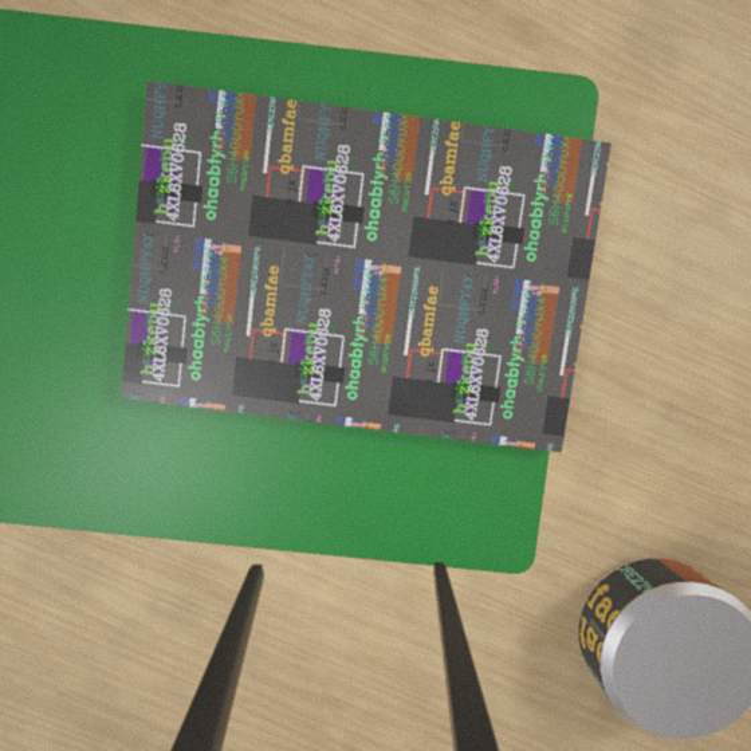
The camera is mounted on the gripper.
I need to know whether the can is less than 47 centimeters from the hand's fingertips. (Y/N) Y
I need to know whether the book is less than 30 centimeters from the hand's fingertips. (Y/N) Y
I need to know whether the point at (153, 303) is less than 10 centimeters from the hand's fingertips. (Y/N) N
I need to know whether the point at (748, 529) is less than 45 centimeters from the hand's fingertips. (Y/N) Y
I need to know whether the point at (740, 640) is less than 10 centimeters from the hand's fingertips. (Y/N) N
